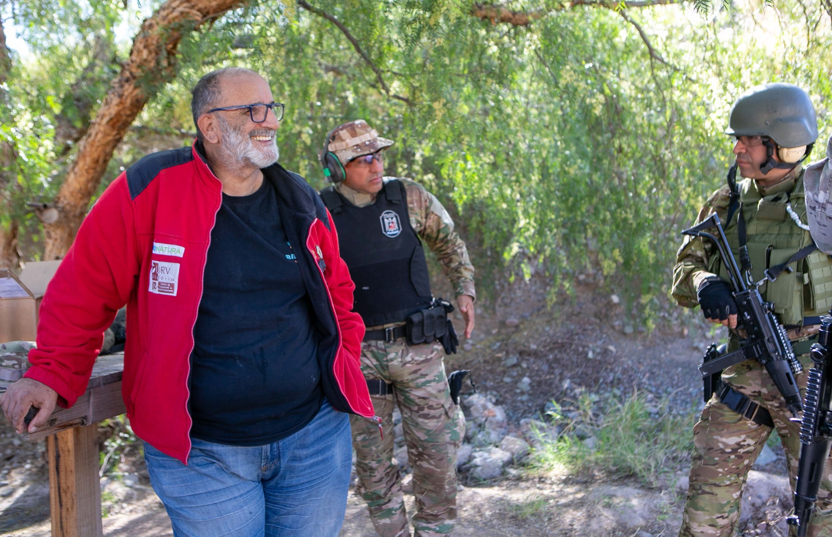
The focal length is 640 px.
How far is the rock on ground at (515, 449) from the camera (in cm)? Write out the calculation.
Endpoints: (503, 437), (525, 454)
True span ≈ 20.8 cm
Apparent span = √((525 − 503)² + (454 − 437)²) = 28 px
Distance = focal length × true span ÷ apparent span = 640 × 20.8 ÷ 28 = 475.4 cm
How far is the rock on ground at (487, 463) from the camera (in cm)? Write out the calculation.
Endpoints: (462, 468), (512, 455)
True span ≈ 35.2 cm
Apparent span = √((512 − 462)² + (468 − 455)²) = 52 px
Distance = focal length × true span ÷ apparent span = 640 × 35.2 ÷ 52 = 433.2 cm
